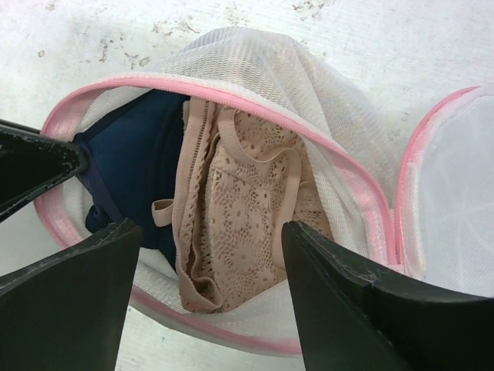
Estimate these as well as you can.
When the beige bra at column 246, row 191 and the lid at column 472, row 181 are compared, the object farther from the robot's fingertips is the lid.
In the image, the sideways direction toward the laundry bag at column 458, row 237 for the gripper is right.
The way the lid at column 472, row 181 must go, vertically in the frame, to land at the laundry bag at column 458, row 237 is down.
